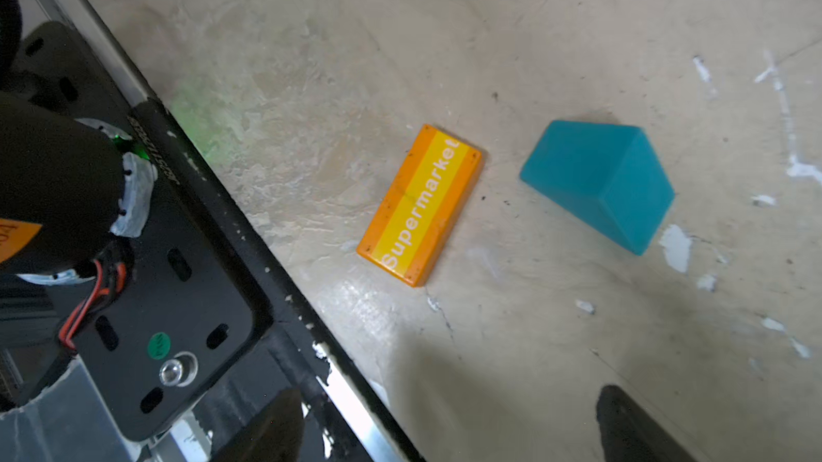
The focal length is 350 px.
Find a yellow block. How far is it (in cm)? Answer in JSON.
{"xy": [416, 217], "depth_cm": 14.0}
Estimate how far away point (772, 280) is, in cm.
13.4
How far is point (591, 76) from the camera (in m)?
0.157
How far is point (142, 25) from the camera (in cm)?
19.0
